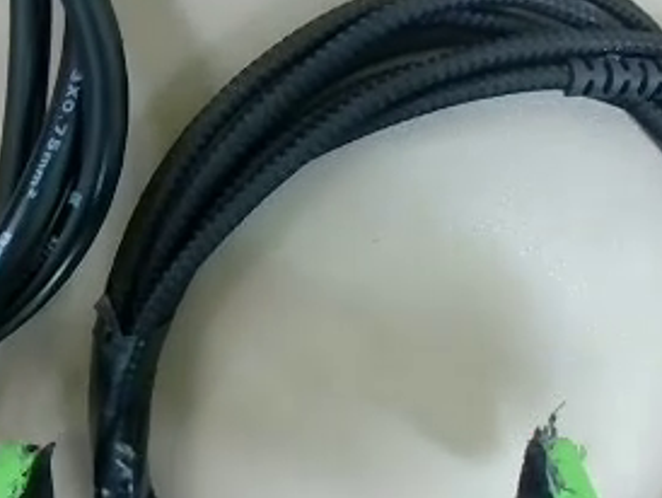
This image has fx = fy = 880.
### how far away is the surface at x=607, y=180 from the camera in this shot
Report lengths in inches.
It's about 6 in away.

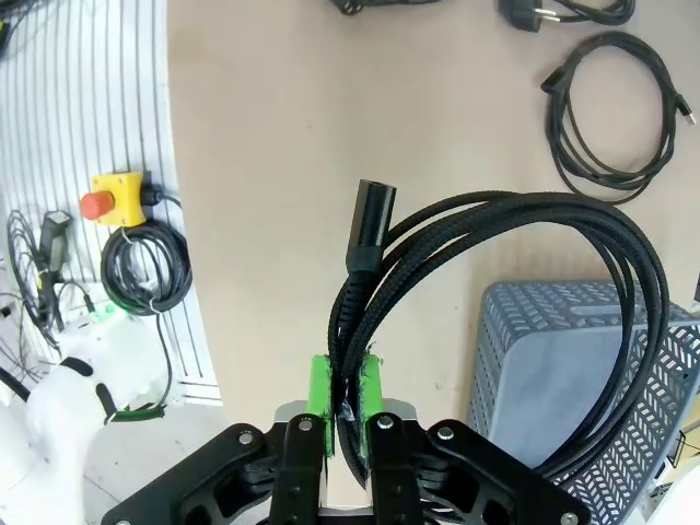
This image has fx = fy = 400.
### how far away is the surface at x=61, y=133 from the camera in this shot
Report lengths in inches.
It's about 20 in away.

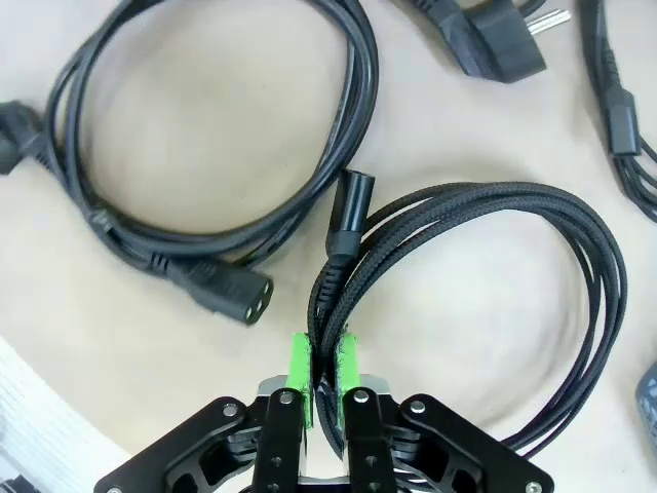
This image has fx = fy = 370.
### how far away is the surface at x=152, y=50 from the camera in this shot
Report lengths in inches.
It's about 6 in away.

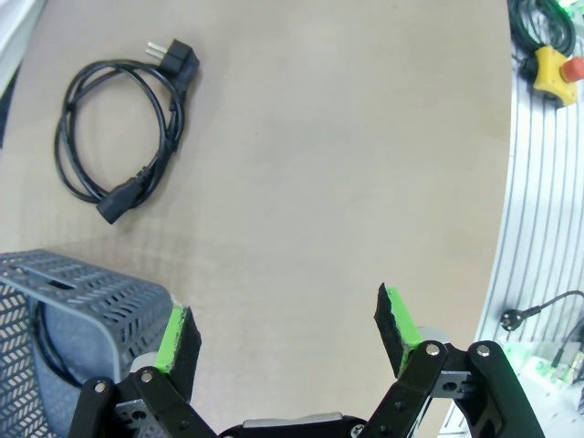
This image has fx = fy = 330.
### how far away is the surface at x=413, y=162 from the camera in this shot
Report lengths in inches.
It's about 11 in away.

